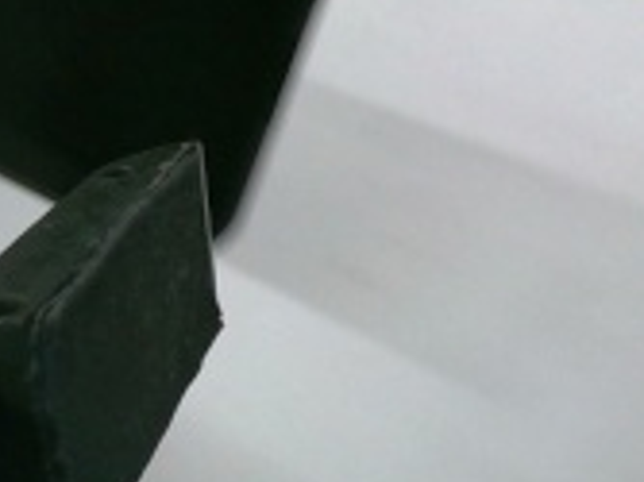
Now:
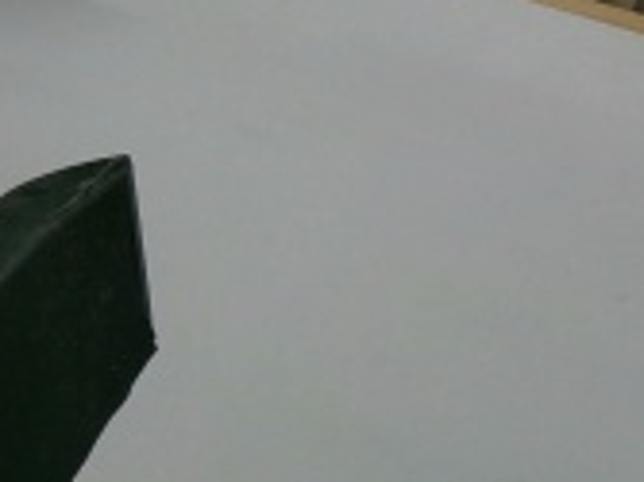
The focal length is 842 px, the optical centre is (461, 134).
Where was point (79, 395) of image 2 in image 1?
on the gripper
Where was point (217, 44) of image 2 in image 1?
[292, 109]
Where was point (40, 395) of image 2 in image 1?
on the gripper
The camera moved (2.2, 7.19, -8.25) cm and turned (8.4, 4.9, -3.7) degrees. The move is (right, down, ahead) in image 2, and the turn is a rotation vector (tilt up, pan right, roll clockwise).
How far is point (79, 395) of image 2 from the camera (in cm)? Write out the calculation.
Match in image 1: it moves with the camera, so can't triangulate
Depth ~ 7.9 cm
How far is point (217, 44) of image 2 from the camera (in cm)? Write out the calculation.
Match in image 1: (292, 109)
Lens distortion: small
Corrected for the turn = (292, 109) rotated by (-8.4, -4.9, 3.7) degrees = (212, 220)
Disparity in y = 220 - 44 = 176 px
Pixels from centre = 220 - 134 = 86 px
Depth = (focal length * move down - pixels from centre * move ahead) / disparity = (842 * 7.19 - 86 * (-8.25)) / 176 = (6053.98 - (-709.5)) / 176 = 6763.48 / 176 = 38.4 cm
